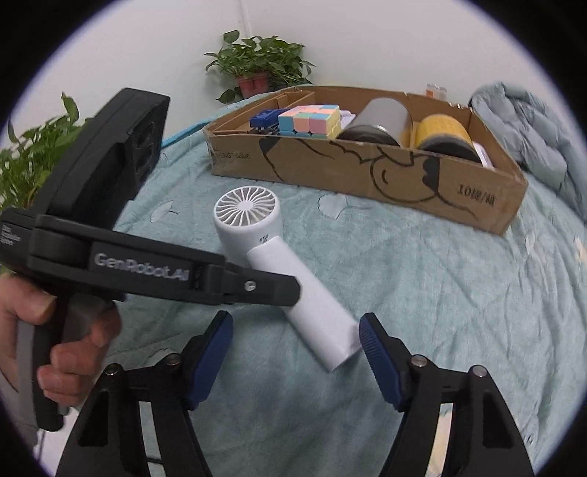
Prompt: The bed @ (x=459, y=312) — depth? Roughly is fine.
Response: The camera is 0.13 m from the bed @ (x=459, y=312).

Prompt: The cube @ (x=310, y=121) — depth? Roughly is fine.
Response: The camera is 0.20 m from the cube @ (x=310, y=121).

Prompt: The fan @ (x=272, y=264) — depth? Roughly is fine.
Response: The camera is 0.15 m from the fan @ (x=272, y=264).

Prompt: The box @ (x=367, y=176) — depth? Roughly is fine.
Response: The camera is 0.21 m from the box @ (x=367, y=176).

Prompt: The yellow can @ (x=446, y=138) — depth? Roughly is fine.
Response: The camera is 0.16 m from the yellow can @ (x=446, y=138).

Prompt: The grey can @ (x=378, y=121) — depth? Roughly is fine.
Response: The camera is 0.19 m from the grey can @ (x=378, y=121).

